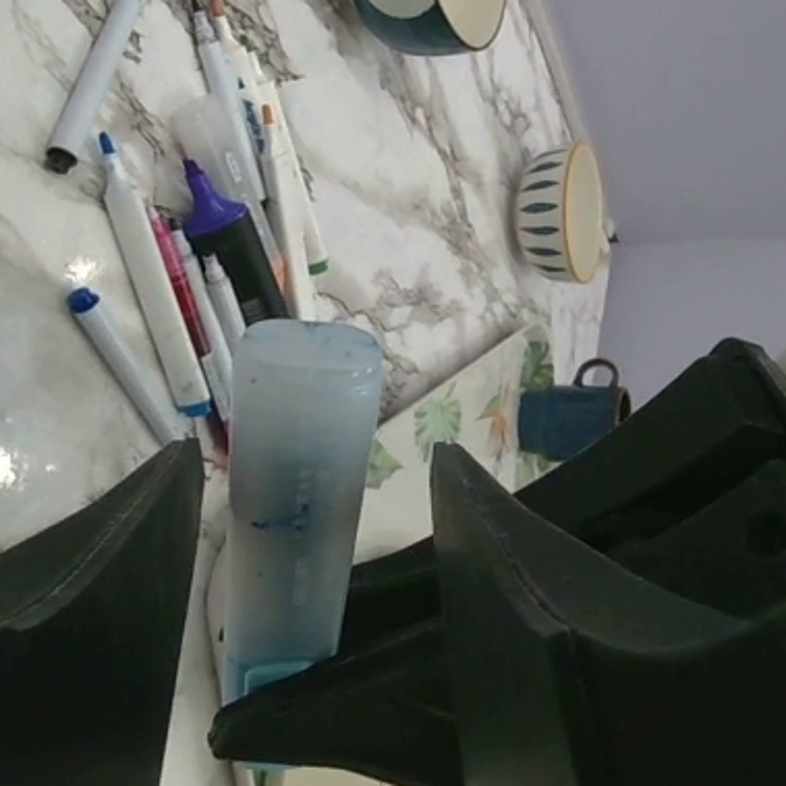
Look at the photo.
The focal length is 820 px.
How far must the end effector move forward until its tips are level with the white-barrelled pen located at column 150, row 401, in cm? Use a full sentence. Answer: The axial distance from the jaws to the white-barrelled pen located at column 150, row 401 is 10.3 cm.
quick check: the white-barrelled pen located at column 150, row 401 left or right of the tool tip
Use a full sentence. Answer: From the hand's current position, the white-barrelled pen located at column 150, row 401 is to the left.
